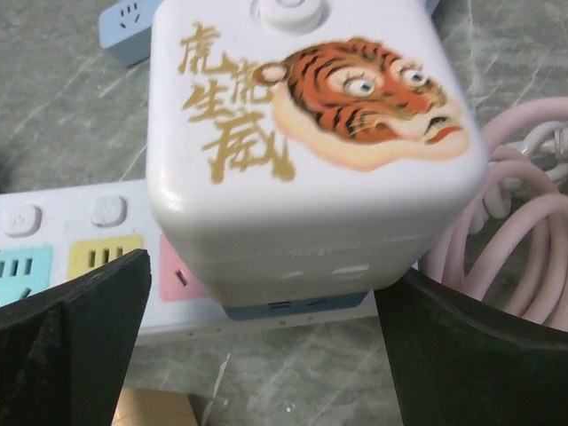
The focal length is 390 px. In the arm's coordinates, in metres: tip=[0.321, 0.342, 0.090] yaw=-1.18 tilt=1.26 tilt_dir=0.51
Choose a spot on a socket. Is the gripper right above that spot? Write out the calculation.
Socket: at (12, 275)
Spot straight below the gripper: (313, 291)
Gap right in the picture ≈ -0.114 m
Gap up in the picture ≈ -0.002 m
Picture right, in the arm's axes = (cos(yaw), sin(yaw)) = (cos(-1.18), sin(-1.18)) = (0.381, -0.925)
Picture up, in the arm's axes = (-sin(yaw), cos(yaw)) = (0.925, 0.381)
Move = gap right × picture right + gap up × picture up = -0.114 × (0.381, -0.925) + (-0.002) × (0.925, 0.381) = (-0.045, 0.105) m
Target = tip + move = (0.321, 0.342) + (-0.045, 0.105) = (0.276, 0.447) m
Length of the move = √((-0.045)² + 0.105²) = 0.114 m
Lined up (within 0.02 m)? 0.114 ≥ 0.02, so no
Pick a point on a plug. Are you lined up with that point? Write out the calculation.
Plug: at (125, 19)
Spot straight below the gripper: (313, 291)
Gap right in the picture ≈ -0.137 m
Gap up in the picture ≈ 0.216 m
Picture right, in the arm's axes = (cos(yaw), sin(yaw)) = (cos(-1.18), sin(-1.18)) = (0.381, -0.925)
Picture up, in the arm's axes = (-sin(yaw), cos(yaw)) = (0.925, 0.381)
Move = gap right × picture right + gap up × picture up = -0.137 × (0.381, -0.925) + 0.216 × (0.925, 0.381) = (0.148, 0.209) m
Target = tip + move = (0.321, 0.342) + (0.148, 0.209) = (0.469, 0.551) m
Length of the move = √(0.148² + 0.209²) = 0.256 m
Lined up (within 0.02 m)? 0.256 ≥ 0.02, so no
